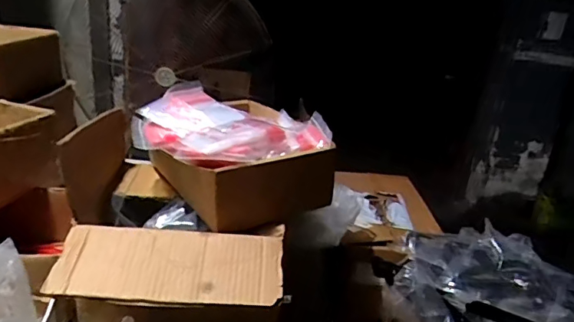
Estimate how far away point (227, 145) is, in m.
0.721
